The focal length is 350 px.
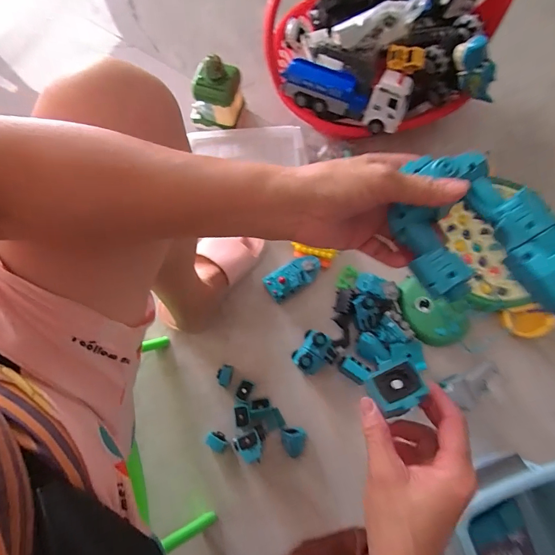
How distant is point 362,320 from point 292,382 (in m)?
0.192

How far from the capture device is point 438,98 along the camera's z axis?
0.623 meters

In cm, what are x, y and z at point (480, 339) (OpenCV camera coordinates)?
(36.1, 11.1, 61.5)

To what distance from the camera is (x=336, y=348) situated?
0.633 m

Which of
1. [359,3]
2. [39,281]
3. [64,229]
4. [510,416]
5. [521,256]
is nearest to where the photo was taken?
[521,256]

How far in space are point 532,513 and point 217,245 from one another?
683 mm

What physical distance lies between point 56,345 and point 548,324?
0.739m

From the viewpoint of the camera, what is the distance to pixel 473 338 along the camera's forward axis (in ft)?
2.014

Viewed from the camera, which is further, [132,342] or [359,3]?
[359,3]

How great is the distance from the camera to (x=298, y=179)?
0.233 m

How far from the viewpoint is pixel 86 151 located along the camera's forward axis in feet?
0.723

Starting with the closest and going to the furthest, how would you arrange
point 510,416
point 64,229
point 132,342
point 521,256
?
1. point 521,256
2. point 64,229
3. point 132,342
4. point 510,416

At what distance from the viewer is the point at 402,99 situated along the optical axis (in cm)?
54.3

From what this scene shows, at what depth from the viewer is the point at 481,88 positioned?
57.7 cm

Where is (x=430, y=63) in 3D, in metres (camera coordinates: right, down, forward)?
(0.251, -0.351, 0.568)

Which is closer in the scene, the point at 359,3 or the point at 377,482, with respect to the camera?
the point at 377,482

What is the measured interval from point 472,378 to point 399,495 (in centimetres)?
45.4

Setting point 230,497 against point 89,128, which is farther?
point 230,497

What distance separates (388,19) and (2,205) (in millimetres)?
583

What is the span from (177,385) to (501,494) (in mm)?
510

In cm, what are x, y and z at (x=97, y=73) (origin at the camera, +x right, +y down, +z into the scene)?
(-13.4, -15.2, 25.8)

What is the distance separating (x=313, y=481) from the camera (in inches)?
23.68

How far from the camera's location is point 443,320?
624 millimetres
